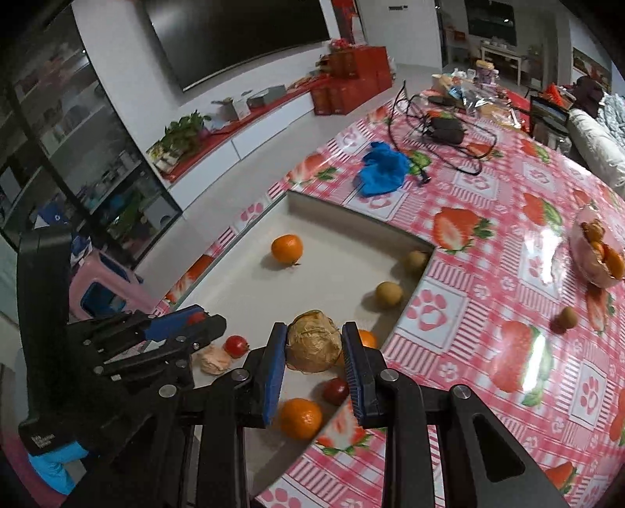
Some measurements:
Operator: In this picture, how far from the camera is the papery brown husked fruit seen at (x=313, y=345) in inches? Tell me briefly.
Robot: It's about 3.9 inches away.
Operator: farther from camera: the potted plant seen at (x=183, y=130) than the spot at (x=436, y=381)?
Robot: yep
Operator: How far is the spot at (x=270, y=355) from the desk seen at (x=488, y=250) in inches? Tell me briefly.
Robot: approx 10.7 inches
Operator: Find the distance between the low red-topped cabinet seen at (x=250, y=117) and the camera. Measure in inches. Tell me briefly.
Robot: It's about 57.5 inches away.
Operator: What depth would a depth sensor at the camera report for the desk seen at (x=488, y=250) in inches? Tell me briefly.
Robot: The depth is 9.1 inches.
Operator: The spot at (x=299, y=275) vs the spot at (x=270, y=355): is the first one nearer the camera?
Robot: nope
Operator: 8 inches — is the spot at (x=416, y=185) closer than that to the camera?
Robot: nope
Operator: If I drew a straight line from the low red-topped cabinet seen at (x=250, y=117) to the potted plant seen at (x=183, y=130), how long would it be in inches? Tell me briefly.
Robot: That's roughly 19.8 inches.
